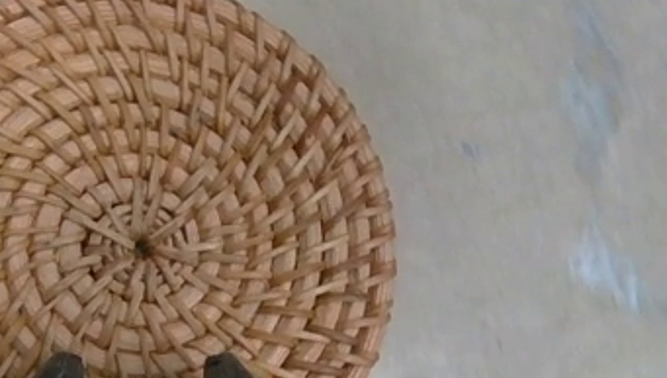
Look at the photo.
Estimate how far the spot at pixel column 560, row 122 lies from the woven brown coaster at column 114, row 218 in the physical scene. Answer in millimeters.
102 millimeters.
Could you estimate how far the woven brown coaster at column 114, row 218 is from the camera, in millimeters?
154 millimeters.
Report the depth value at the spot at pixel column 366, row 77. Answer in millimeters.
186 millimeters.
The spot at pixel column 374, row 310 — depth, in millimeters?
166 millimeters.
From the camera, how far is the spot at pixel column 132, row 237, in millimeters?
154 millimeters.
Can you tell if the spot at pixel column 560, row 122 is more than 390 millimeters away from the camera? (Y/N)
N.
Tell me the distance between the spot at pixel column 431, row 236 and the spot at pixel column 558, row 361. Answer in millimeters.
38 millimeters.
Estimate the camera's range to the spot at pixel column 431, row 236. Answer in millimeters.
184 millimeters.
